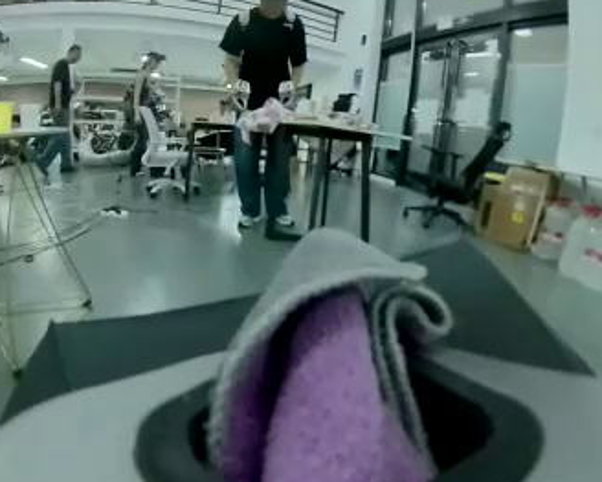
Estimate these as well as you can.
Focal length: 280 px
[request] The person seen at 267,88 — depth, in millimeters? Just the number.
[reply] 1757
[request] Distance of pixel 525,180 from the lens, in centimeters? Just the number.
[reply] 207.5
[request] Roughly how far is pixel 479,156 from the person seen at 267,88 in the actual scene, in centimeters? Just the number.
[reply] 185.6
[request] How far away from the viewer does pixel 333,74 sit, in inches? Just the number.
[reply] 213.5
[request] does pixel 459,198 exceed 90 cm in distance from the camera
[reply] yes
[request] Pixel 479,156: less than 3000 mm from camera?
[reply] yes
